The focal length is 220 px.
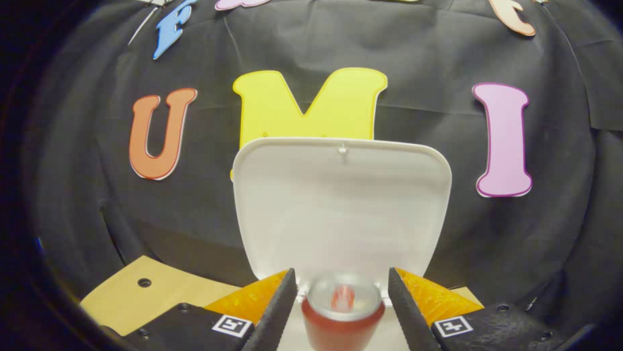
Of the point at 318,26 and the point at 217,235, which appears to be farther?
the point at 217,235

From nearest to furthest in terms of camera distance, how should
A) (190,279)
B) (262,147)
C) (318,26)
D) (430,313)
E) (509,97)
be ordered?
(430,313), (262,147), (509,97), (318,26), (190,279)

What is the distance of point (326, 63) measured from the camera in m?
0.424

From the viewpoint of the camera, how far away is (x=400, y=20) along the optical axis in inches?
14.79

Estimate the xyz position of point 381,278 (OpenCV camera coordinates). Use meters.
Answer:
(0.070, 0.124, 0.196)

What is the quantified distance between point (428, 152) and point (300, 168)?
4.20 inches

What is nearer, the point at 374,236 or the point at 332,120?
the point at 374,236

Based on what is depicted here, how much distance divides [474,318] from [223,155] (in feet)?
1.772

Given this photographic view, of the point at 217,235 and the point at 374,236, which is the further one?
the point at 217,235

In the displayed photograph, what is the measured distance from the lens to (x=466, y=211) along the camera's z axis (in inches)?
14.81

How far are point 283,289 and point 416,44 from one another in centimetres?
56.6

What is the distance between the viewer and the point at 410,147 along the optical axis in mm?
157

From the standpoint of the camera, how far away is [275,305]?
0.096 m

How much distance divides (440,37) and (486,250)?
641mm

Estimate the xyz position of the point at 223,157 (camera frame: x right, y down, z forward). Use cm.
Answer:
(-21.8, -5.0, 49.4)

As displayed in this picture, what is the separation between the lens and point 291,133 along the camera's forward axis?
1.485 ft

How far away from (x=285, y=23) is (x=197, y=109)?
346 millimetres

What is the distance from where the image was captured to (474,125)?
35.2cm

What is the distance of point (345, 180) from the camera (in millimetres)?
175

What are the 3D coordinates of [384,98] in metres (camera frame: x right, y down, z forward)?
(0.147, -0.184, 0.407)

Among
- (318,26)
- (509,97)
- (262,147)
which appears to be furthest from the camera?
(318,26)

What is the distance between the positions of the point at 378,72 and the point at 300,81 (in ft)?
0.568

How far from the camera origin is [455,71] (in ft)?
1.174
